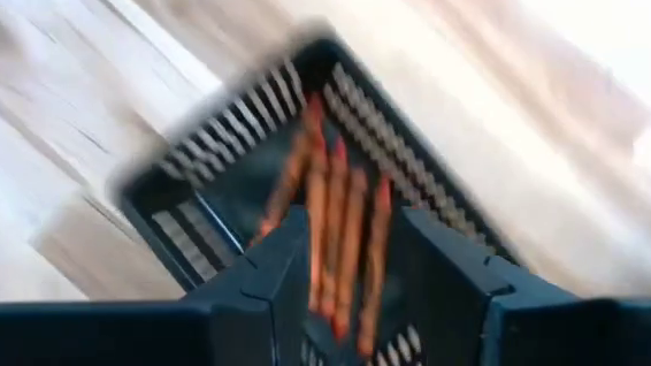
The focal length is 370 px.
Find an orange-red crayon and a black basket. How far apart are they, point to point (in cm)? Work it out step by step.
Orange-red crayon: pixel (357, 193), depth ≈ 20.0 cm
Black basket: pixel (193, 199), depth ≈ 19.4 cm
Offset across the image ≈ 8.5 cm
Depth offset = 20.0 − 19.4 = 0.6 cm
Total distance = √(offset across the image² + depth offset²) = √(8.5² + 0.6²) = 8.5 cm
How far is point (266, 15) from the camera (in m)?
0.211
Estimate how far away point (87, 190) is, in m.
0.199
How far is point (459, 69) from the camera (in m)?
0.216
